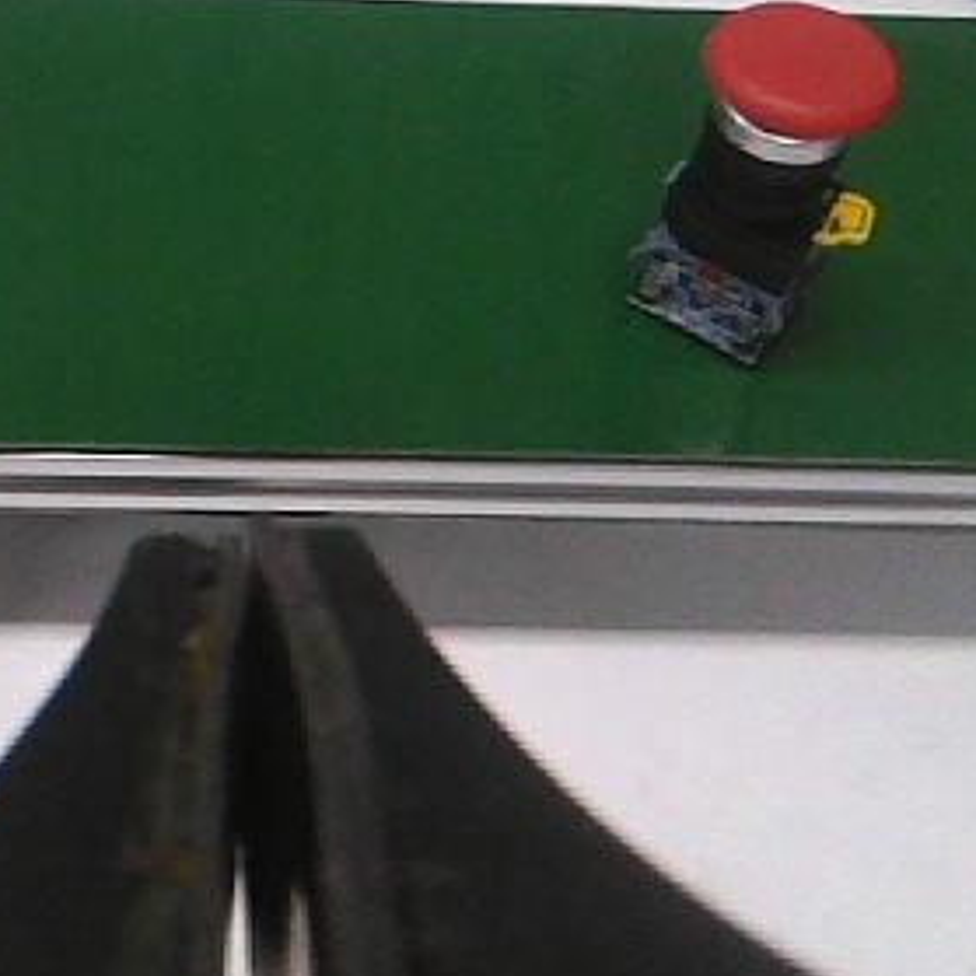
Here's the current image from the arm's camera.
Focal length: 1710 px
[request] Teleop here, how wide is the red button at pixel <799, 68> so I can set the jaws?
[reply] Around 38 mm.
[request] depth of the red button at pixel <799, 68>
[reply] Around 347 mm.
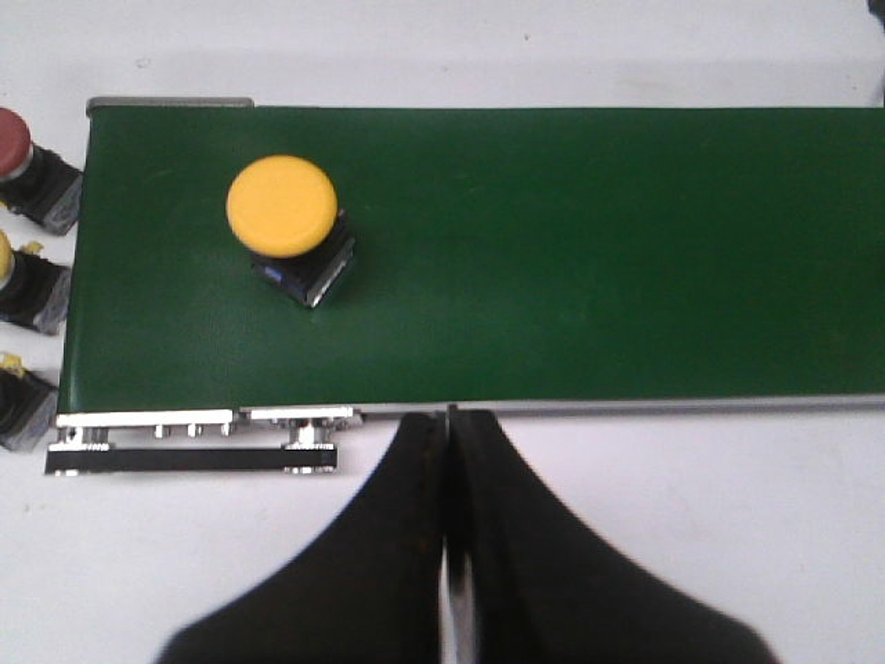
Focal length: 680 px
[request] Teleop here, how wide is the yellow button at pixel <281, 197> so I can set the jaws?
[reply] Around 39 mm.
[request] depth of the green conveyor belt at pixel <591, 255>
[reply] Around 320 mm.
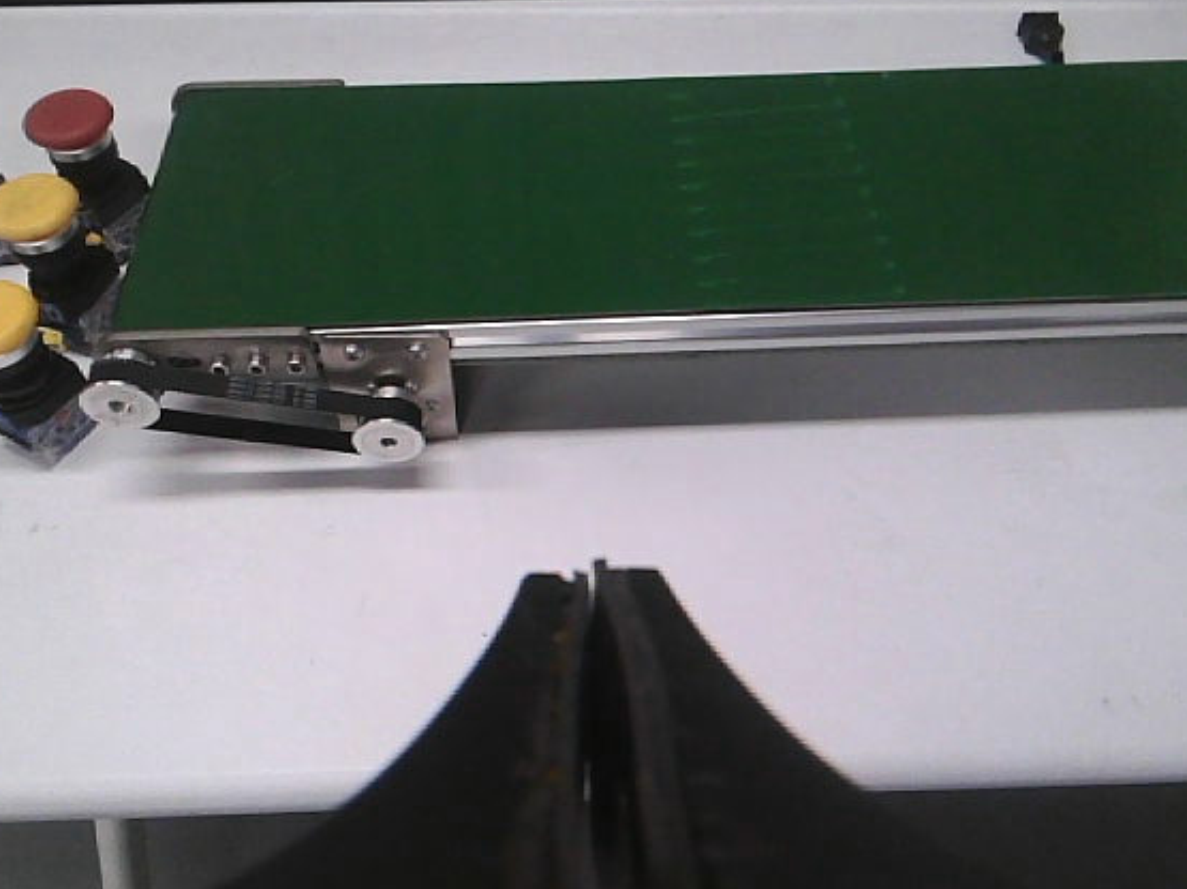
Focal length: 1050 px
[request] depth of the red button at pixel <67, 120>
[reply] Around 466 mm.
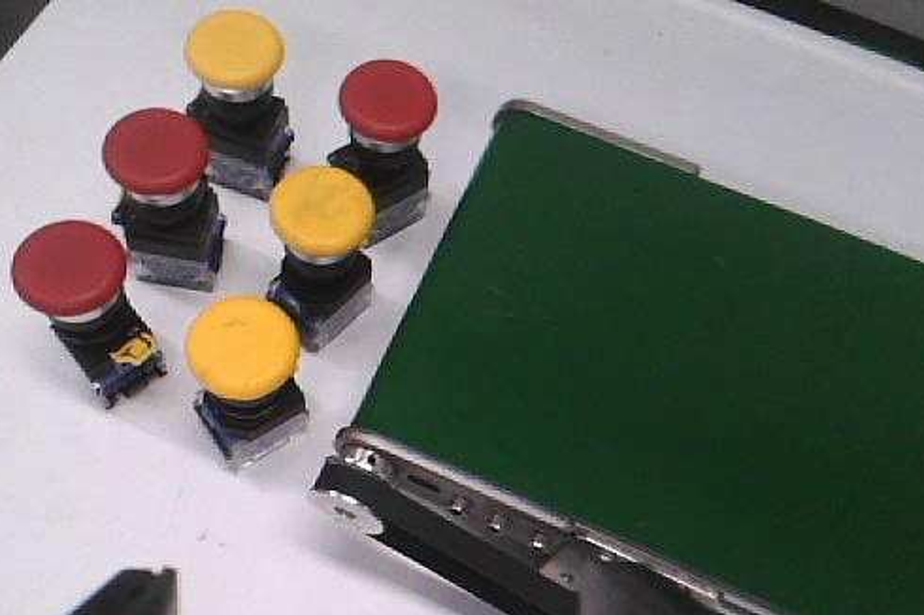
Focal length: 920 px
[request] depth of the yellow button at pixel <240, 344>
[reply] Around 306 mm.
